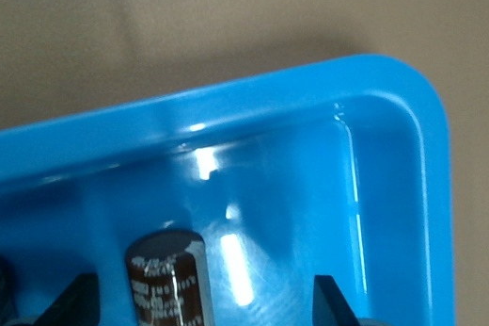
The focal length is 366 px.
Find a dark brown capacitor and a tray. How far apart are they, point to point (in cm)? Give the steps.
Dark brown capacitor: pixel (170, 309), depth ~ 12.3 cm
Tray: pixel (301, 84), depth ~ 11.6 cm
Offset across the image ~ 8.6 cm
Depth offset = 12.3 - 11.6 = 0.7 cm
Total distance = sqrt(offset across the image**2 + depth offset**2) = sqrt(8.6**2 + 0.7**2) = 8.6 cm
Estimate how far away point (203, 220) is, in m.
0.153
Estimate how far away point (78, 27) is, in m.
0.127
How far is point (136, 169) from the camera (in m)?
0.142
